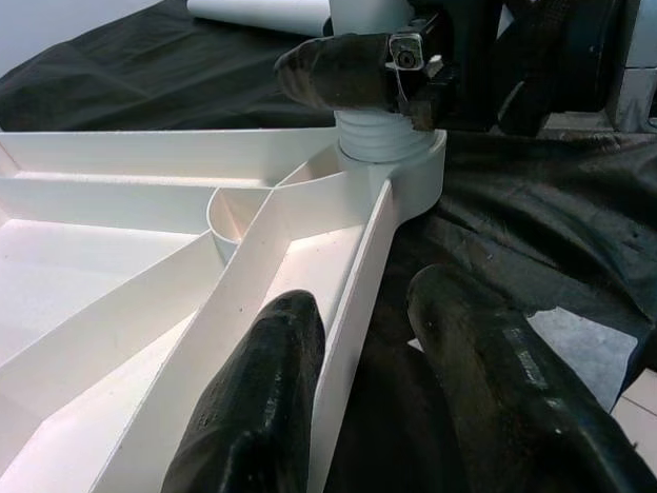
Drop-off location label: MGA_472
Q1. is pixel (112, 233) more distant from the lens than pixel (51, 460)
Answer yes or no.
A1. Yes.

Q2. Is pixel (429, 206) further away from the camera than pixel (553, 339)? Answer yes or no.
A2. Yes.

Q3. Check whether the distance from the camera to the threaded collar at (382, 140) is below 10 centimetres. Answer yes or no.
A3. No.

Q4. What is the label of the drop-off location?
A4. MGA_472

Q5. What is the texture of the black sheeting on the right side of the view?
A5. Wrinkled and creased

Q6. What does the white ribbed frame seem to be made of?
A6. It seems to be made of molded plastic.

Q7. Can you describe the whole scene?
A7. Two dark, shiny gripper fingers reach in from the bottom of the view, around the edge of a white frame divided by raised ribs. Another dark gripper finger, with a small camera-like part beside it, is near a white cylinder at the frame's corner. Dark, wrinkled sheeting covers much of the surface around it.

